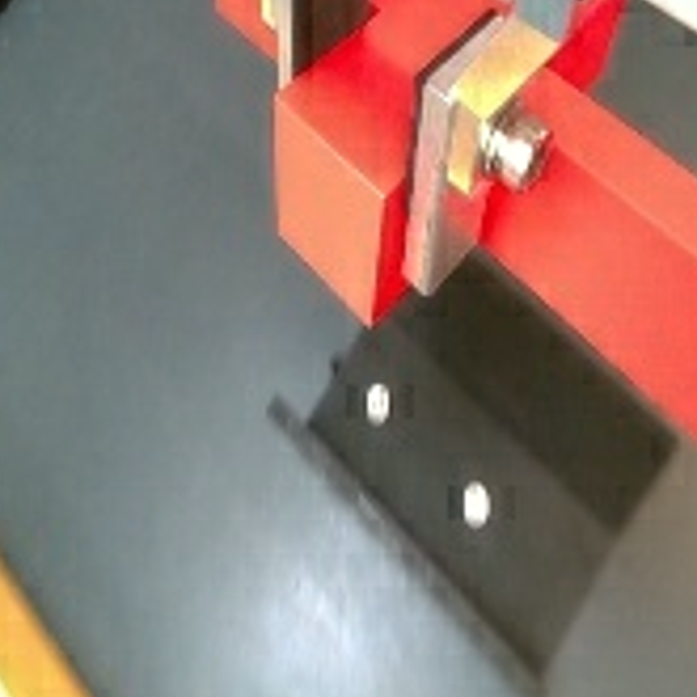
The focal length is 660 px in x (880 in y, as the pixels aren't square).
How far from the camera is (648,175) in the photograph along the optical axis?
143mm

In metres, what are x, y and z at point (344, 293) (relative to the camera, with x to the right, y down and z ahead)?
(-0.001, -0.010, 0.159)

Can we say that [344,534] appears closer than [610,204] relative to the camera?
No

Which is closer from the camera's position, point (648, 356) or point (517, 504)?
point (648, 356)

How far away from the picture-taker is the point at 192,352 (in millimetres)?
314

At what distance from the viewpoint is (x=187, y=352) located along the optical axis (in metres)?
0.31

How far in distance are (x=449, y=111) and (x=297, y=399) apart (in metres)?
0.19

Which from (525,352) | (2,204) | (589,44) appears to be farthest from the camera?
(2,204)

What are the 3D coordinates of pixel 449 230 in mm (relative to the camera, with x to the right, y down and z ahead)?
(22, -19, 145)

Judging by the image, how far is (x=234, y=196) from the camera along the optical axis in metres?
0.33

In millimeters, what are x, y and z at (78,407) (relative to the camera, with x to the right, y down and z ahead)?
(-131, 22, 318)

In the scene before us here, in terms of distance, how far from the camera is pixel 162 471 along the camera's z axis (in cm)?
30.4

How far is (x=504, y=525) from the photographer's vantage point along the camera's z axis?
265 millimetres

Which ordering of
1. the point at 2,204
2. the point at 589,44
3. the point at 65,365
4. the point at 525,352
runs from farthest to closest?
the point at 2,204 > the point at 65,365 > the point at 525,352 > the point at 589,44

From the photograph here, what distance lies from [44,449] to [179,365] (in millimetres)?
73

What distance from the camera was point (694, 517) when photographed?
26.0cm

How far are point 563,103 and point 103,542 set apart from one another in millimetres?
246

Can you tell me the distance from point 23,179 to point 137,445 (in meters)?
0.14

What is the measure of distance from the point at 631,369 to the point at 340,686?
17.1cm

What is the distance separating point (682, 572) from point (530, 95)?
0.17m

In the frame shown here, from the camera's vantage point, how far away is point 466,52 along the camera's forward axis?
0.413ft

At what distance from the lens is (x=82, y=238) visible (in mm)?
339

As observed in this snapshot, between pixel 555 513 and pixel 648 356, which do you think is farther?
pixel 555 513
